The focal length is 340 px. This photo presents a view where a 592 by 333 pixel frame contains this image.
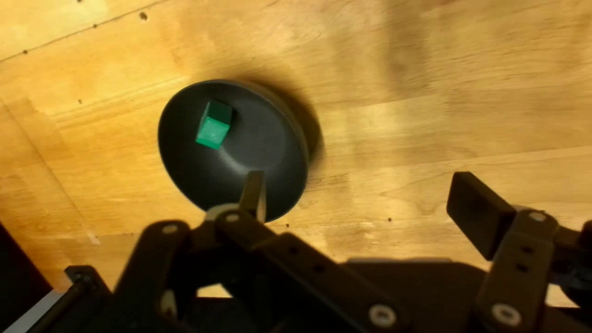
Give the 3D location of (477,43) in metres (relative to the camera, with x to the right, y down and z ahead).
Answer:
(0.166, -0.115, 0.313)

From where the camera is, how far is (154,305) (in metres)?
0.077

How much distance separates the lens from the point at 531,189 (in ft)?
1.198

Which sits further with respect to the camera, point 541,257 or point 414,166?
point 414,166

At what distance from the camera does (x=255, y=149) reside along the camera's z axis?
43.3 cm

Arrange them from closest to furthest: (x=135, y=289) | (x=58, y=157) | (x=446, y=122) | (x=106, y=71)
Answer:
(x=135, y=289), (x=446, y=122), (x=106, y=71), (x=58, y=157)

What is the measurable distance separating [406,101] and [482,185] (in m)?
0.232

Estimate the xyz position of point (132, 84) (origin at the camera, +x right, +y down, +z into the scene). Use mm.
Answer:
(-216, -108, 443)

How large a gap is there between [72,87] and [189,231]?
47.9cm

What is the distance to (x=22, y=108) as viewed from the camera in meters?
0.519

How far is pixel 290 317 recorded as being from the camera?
78 mm

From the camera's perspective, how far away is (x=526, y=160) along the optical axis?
352 millimetres

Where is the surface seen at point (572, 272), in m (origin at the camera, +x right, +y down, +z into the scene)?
(0.092, 0.035, 0.114)

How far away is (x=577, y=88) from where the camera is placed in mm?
309

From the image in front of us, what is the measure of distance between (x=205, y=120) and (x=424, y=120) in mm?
241

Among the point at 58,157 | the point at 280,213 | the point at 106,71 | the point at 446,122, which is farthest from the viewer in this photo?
the point at 58,157

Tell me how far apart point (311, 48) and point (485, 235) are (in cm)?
27.8

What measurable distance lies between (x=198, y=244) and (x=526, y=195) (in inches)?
15.10

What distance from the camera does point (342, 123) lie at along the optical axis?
38.8cm

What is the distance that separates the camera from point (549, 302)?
16.95 inches

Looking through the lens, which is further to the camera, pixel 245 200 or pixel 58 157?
pixel 58 157

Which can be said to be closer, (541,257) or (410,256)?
(541,257)

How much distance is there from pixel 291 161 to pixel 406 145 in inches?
5.20
